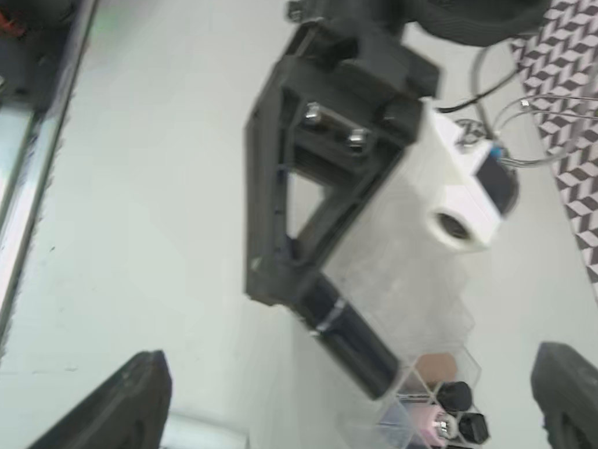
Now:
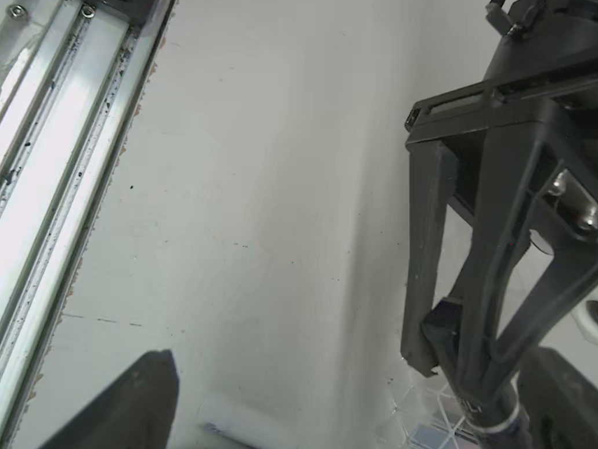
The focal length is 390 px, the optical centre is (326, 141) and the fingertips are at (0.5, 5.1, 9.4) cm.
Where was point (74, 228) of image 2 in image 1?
[2, 296]
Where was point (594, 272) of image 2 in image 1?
[373, 177]
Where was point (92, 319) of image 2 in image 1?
[27, 373]
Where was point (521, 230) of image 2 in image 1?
[285, 157]
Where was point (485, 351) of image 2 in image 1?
[278, 260]
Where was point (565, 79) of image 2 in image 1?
[303, 37]
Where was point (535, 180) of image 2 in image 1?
[286, 117]
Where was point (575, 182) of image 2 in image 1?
[326, 110]
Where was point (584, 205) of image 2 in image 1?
[349, 128]
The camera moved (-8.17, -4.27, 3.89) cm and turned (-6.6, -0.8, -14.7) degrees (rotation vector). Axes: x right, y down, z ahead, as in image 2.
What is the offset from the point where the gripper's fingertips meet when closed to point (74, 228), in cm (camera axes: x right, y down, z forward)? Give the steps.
Match in image 1: (2, 296)
Lens distortion: small
Corrected for the turn = (2, 296) rotated by (6.6, 0.8, 14.7) degrees = (-3, 163)
Disparity in x = -3 − 74 = -77 px
Pixels from centre = -3 − 326 = -329 px
Depth = (focal length × move right − pixels from centre × move ahead) / disparity = (390 × (-8.17) − (-329) × 3.89) / (-77) = (-3186.3 − (-1279.81)) / (-77) = -1906.49 / (-77) = 24.8 cm
Right of the camera ≈ -16.2 cm
Down from the camera ≈ 5.2 cm
From the fingertips = (right, down, depth) − fingertips = (-16.2, 5.2, 24.8) − (0.5, 5.1, 9.4) = (-16.7, 0.1, 15.4) cm
Would the fingertips close on that exact spot? no
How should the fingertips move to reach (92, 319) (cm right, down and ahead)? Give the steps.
Match in image 1: (27, 373)
Lens distortion: small
Corrected for the turn = (27, 373) rotated by (6.6, 0.8, 14.7) degrees = (9, 238)
Disparity in x = 9 − 92 = -83 px
Pixels from centre = 9 − 326 = -317 px
Depth = (focal length × move right − pixels from centre × move ahead) / disparity = (390 × (-8.17) − (-317) × 3.89) / (-83) = (-3186.3 − (-1233.13)) / (-83) = -1953.17 / (-83) = 23.5 cm
Right of the camera ≈ -14.2 cm
Down from the camera ≈ 10.1 cm
From the fingertips = (right, down, depth) − fingertips = (-14.2, 10.1, 23.5) − (0.5, 5.1, 9.4) = (-14.7, 5.0, 14.1) cm
Would the fingertips close on that exact spot? no
